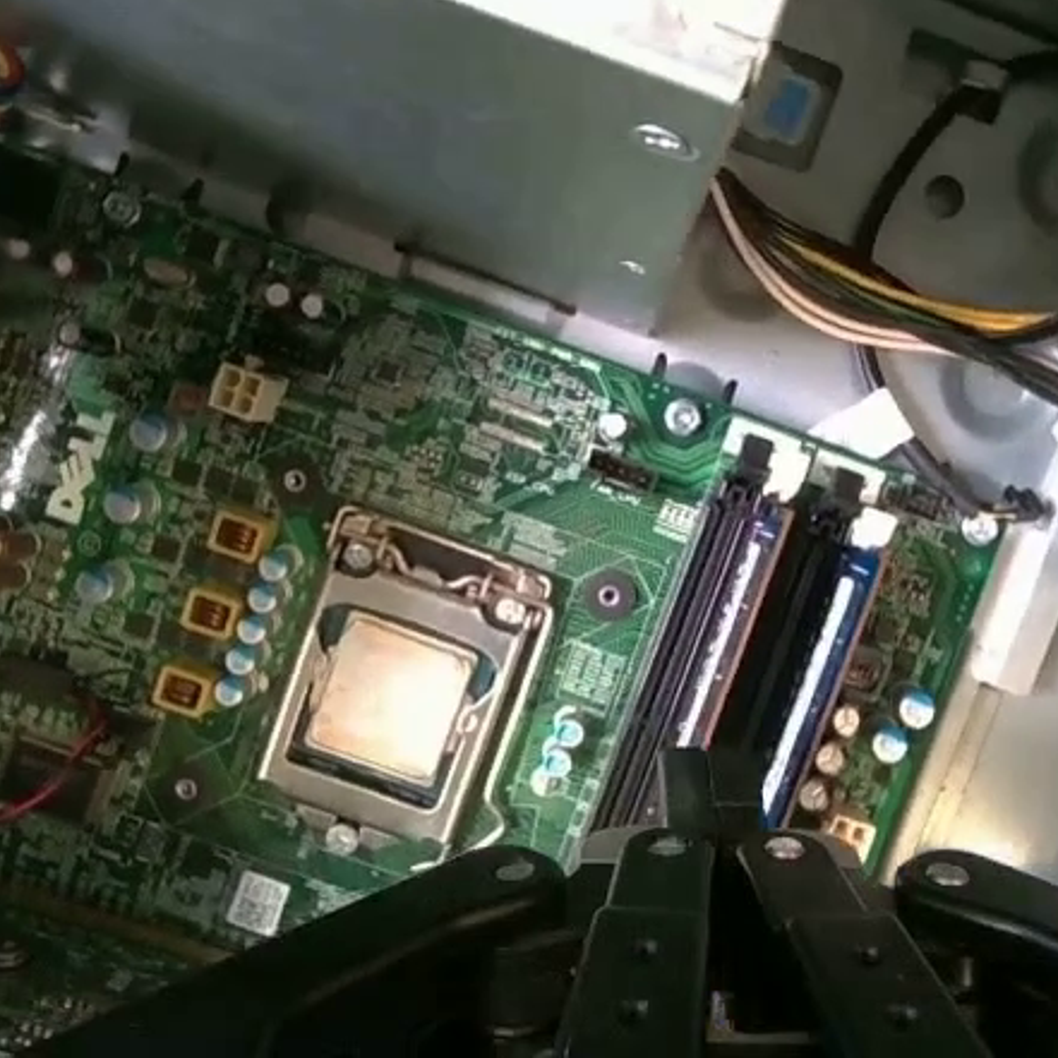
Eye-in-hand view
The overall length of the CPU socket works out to 70 millimeters.
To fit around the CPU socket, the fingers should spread 50 millimeters.
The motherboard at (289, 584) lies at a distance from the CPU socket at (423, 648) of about 33 millimeters.
